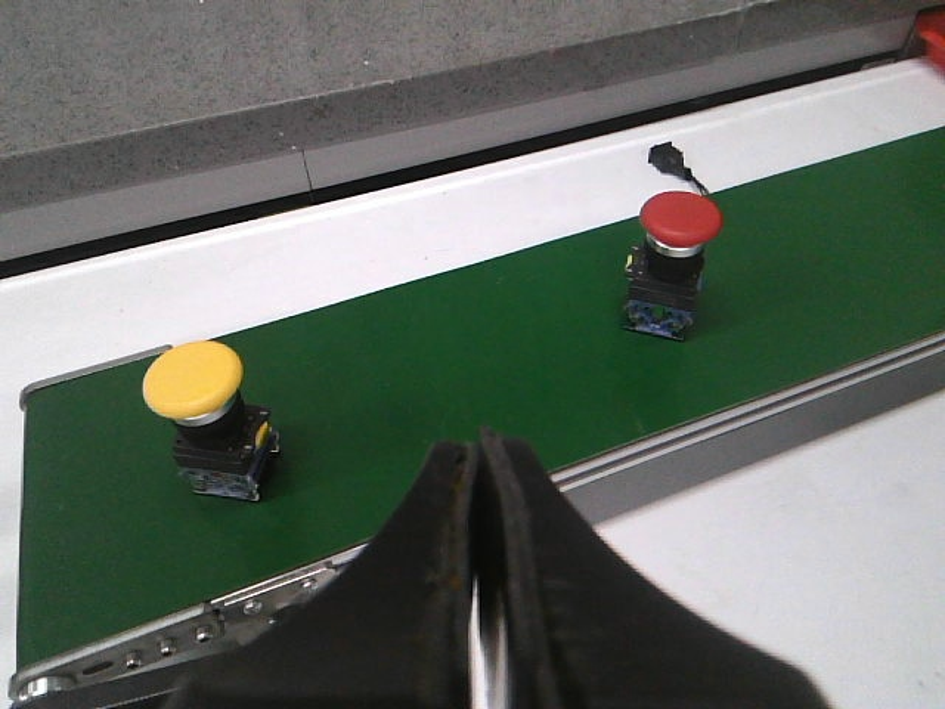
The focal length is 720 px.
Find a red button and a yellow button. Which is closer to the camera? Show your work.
Red button: at (684, 220), depth ~ 34.7 cm
Yellow button: at (195, 377), depth ~ 29.4 cm
Comparison: 29.4 < 34.7
Answer: yellow button
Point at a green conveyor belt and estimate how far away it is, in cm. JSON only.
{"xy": [824, 269], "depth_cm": 42.1}
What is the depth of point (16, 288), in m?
0.531
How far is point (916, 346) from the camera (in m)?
0.388
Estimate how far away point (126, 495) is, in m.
0.340
